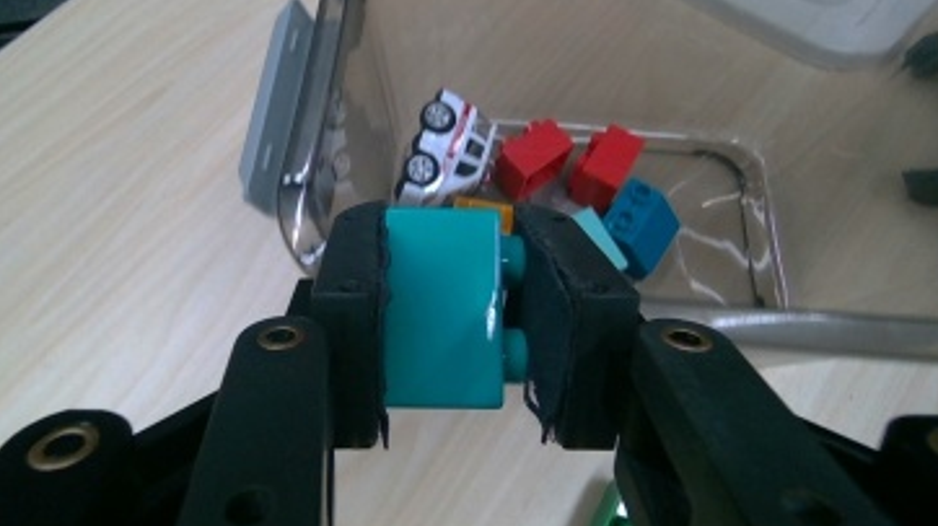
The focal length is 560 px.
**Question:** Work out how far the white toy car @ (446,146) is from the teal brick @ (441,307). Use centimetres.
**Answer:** 18.9 centimetres.

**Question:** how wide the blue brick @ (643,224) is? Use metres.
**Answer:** 0.034 metres.

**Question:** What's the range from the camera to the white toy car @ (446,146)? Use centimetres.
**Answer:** 26.9 centimetres.

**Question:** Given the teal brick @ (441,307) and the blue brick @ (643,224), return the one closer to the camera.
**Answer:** The teal brick.

